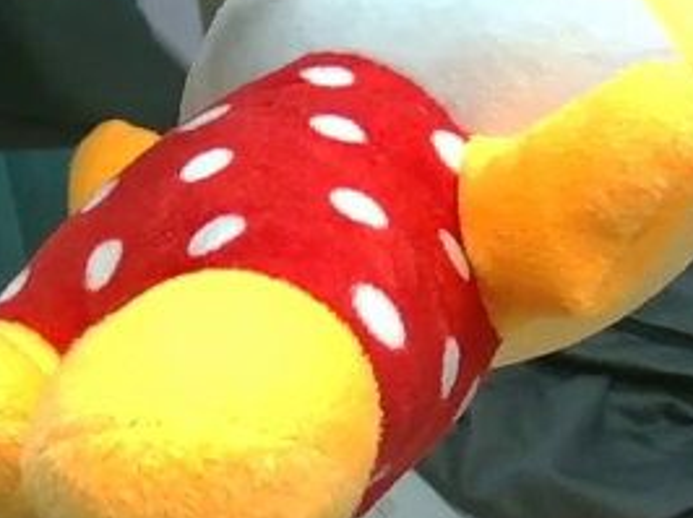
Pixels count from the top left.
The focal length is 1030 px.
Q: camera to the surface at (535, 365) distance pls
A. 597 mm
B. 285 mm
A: A. 597 mm
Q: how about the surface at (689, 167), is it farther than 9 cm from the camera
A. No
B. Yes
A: B. Yes
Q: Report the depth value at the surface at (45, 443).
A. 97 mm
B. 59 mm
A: A. 97 mm
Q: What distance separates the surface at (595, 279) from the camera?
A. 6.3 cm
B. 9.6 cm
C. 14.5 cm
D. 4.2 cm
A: C. 14.5 cm
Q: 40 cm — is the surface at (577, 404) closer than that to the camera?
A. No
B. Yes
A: A. No
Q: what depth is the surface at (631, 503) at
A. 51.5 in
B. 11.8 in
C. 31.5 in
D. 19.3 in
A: D. 19.3 in
